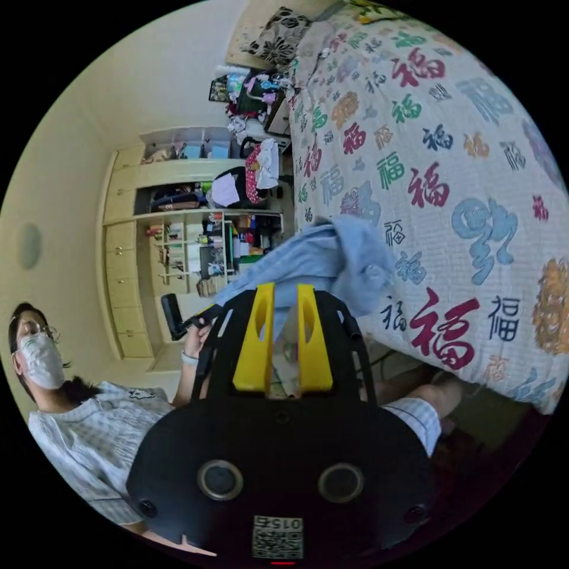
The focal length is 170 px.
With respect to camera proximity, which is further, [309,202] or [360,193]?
[309,202]

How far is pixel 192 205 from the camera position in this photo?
2.04 meters

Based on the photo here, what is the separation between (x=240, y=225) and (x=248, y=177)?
91.5cm

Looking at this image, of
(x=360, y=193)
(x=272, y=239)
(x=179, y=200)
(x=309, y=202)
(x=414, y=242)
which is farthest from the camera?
(x=272, y=239)

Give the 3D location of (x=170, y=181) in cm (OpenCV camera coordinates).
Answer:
(-163.3, -155.9, 180.7)

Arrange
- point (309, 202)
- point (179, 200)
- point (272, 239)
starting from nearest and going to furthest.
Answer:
point (309, 202) < point (179, 200) < point (272, 239)

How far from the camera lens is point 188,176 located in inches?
74.26

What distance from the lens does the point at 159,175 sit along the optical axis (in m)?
1.72

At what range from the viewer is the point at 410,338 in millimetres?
350

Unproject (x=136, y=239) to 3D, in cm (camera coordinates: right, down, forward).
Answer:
(-221.2, -73.7, 186.5)

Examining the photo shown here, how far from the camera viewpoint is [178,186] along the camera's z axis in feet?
6.77

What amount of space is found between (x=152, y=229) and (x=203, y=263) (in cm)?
114.9

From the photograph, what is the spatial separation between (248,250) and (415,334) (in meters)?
2.63

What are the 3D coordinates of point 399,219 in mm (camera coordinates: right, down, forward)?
(304, -180, 349)

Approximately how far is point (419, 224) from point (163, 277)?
3238 mm

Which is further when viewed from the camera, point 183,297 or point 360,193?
point 183,297

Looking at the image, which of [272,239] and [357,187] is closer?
[357,187]

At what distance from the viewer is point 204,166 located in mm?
1939

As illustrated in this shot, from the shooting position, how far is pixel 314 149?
66.5 centimetres

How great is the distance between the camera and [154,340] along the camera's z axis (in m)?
2.28

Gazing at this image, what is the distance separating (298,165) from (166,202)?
7.118 feet

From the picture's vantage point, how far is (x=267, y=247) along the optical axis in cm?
293.9

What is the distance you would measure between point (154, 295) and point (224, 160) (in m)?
2.58
